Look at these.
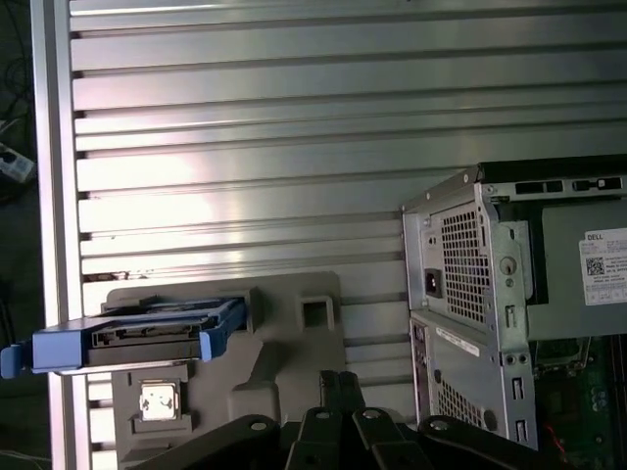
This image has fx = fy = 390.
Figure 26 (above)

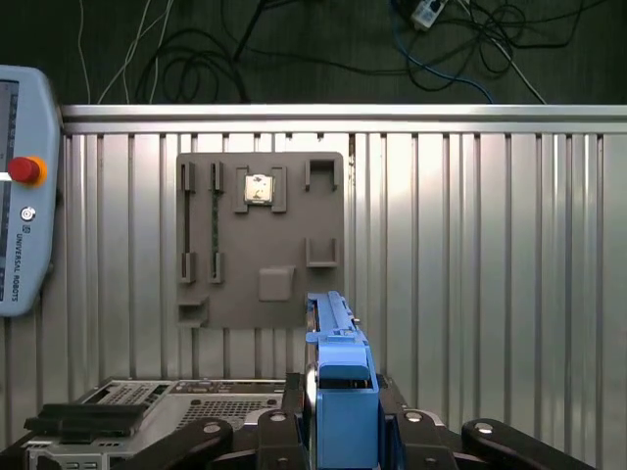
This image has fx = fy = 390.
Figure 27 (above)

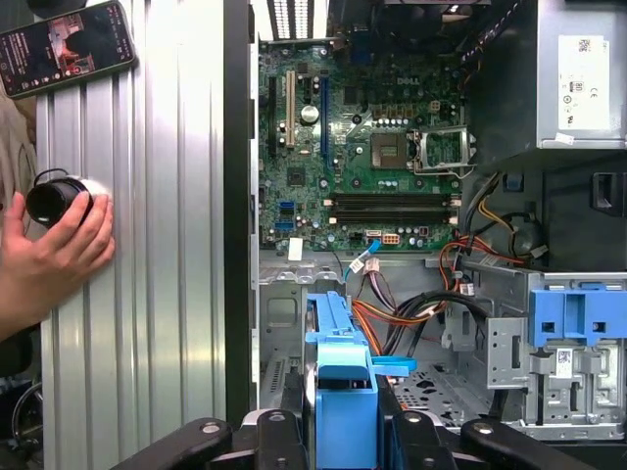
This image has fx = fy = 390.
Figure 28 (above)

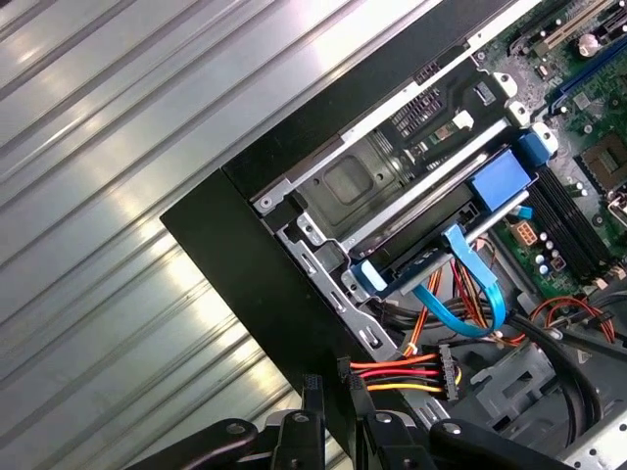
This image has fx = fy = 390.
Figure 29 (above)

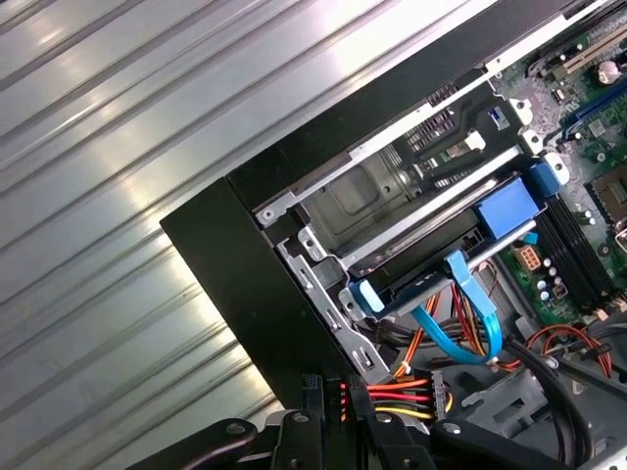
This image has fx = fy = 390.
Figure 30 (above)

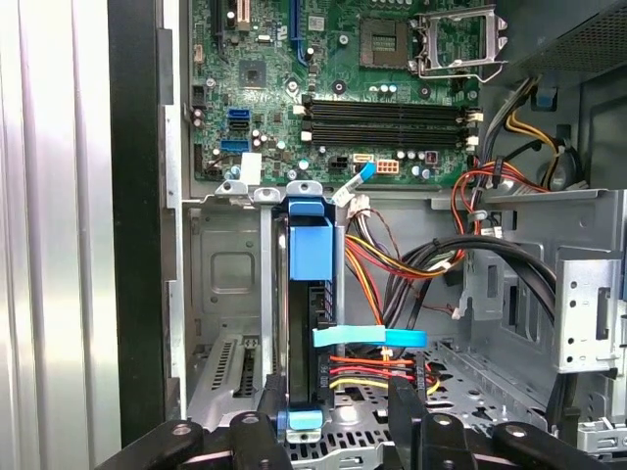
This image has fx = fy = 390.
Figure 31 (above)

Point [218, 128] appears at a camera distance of 31.6 centimeters.
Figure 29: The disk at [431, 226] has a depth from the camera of 19.9 centimeters.
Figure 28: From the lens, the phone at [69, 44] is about 46.0 centimeters away.
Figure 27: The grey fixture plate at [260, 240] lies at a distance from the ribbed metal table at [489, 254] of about 29.1 centimeters.
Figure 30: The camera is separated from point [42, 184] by 33.8 centimeters.
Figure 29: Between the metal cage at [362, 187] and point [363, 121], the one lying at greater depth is the metal cage at [362, 187].
